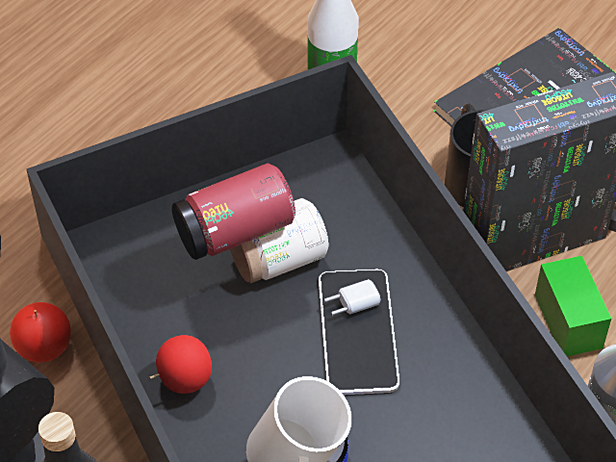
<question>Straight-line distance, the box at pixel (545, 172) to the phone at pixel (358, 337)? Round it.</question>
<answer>0.3 metres.</answer>
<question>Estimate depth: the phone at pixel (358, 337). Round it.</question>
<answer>1.6 metres.</answer>
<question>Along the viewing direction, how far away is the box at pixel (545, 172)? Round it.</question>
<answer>1.6 metres.</answer>
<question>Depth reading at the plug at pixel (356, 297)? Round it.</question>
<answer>1.6 metres.</answer>
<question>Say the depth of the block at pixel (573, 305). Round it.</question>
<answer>1.6 metres.</answer>
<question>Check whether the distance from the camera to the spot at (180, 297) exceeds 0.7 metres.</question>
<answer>Yes.</answer>
